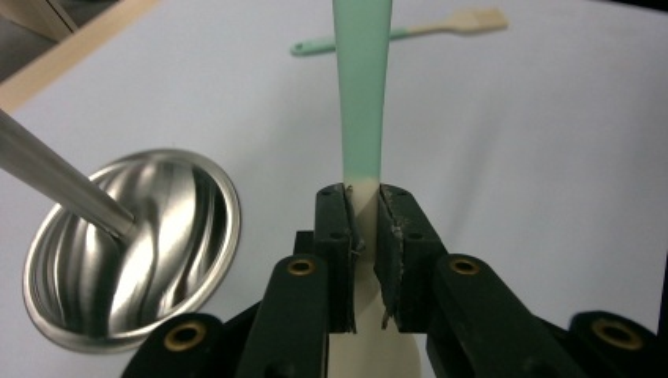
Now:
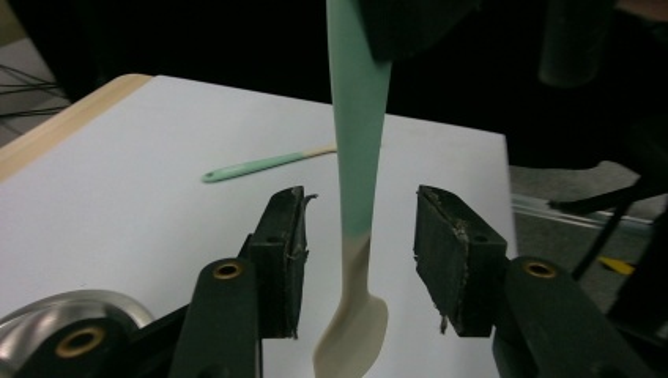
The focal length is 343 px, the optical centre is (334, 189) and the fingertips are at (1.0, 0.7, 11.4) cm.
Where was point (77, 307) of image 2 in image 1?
[170, 164]
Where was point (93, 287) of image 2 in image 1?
[182, 147]
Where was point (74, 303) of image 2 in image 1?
[167, 159]
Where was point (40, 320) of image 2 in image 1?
[141, 170]
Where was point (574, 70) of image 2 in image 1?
out of view
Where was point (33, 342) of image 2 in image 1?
[136, 187]
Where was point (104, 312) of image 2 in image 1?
[193, 174]
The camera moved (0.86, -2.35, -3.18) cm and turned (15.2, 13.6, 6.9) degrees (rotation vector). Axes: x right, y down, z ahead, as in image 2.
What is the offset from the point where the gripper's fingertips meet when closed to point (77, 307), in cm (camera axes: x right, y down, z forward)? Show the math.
Match in image 1: (170, 164)
Lens distortion: small
Corrected for the turn = (170, 164) rotated by (-15.2, -13.6, -6.9) degrees = (52, 289)
Parallax in x = 52 − 77 = -25 px
Pixels from centre = 52 − 334 = -282 px
Depth = (focal length × move right − pixels from centre × move ahead) ÷ parallax = (343 × 0.86 − (-282) × (-3.18)) ÷ (-25) = (294.98 − 896.76) ÷ (-25) = -601.78 ÷ (-25) = 24.1 cm
Right of the camera ≈ -18.2 cm
Down from the camera ≈ 8.4 cm
From the fingertips = (right, down, depth) − fingertips = (-18.2, 8.4, 24.1) − (1.0, 0.7, 11.4) = (-19.2, 7.7, 12.7) cm
Is that point where the fingertips would close? no
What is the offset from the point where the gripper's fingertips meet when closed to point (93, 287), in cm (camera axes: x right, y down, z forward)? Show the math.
Match in image 1: (182, 147)
Lens distortion: small, but the point shifts too little to triangulate reliably
Estimated depth ≈ 27.0 cm
Right of the camera ≈ -19.1 cm
Down from the camera ≈ 7.8 cm
From the fingertips = (right, down, depth) − fingertips = (-19.1, 7.8, 27.0) − (1.0, 0.7, 11.4) = (-20.1, 7.1, 15.6) cm
Is that point where the fingertips would close? no
